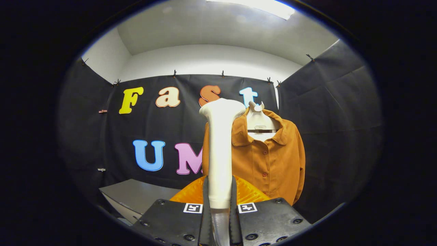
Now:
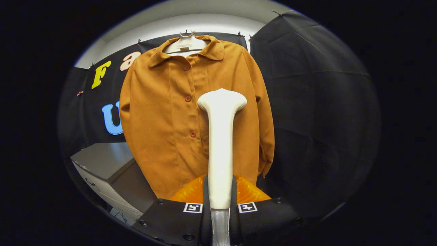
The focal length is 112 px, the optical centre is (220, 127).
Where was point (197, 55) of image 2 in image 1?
[272, 139]
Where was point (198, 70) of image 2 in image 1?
[272, 152]
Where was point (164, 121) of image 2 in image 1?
hidden
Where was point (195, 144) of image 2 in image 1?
hidden
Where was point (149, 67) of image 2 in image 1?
[232, 142]
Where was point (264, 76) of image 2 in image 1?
hidden
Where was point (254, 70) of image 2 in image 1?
[301, 148]
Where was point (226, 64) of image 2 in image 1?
[288, 146]
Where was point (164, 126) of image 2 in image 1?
hidden
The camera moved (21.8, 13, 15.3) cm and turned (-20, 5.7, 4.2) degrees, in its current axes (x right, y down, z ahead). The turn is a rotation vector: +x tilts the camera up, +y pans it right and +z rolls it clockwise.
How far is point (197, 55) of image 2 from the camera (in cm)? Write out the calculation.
Same point in image 1: (272, 139)
Lens distortion: too large to triangulate
Depth by eye ~ 24.3 cm
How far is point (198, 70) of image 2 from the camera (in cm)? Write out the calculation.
Same point in image 1: (272, 152)
Lens distortion: too large to triangulate
Depth by eye ~ 25.6 cm
